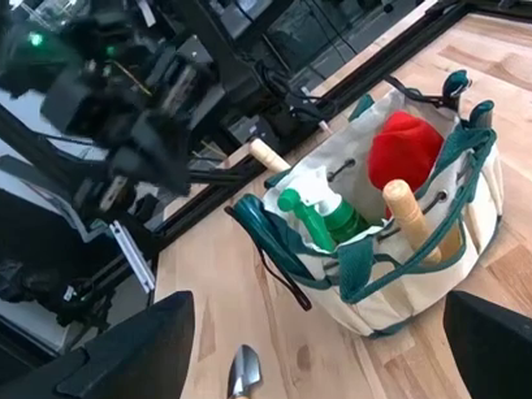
Q1. Is the bag at <373, 283> narrow enough to grasp if the fingers open to 30 cm?
A1. yes

Q2. From what you can see on screen, is the bag at <373, 283> up or down from the pale wooden handle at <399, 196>?
A2. down

